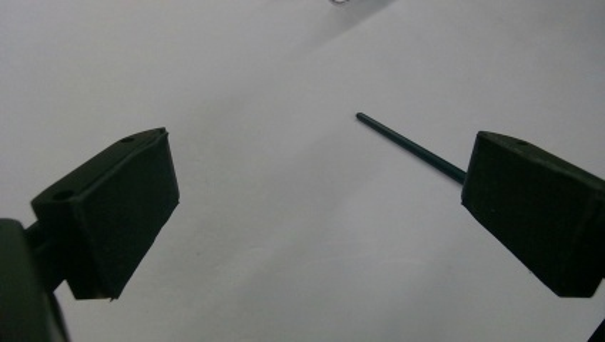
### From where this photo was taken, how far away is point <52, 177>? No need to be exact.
8 inches

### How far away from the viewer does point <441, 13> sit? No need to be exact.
11 inches

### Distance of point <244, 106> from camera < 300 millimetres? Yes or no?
yes

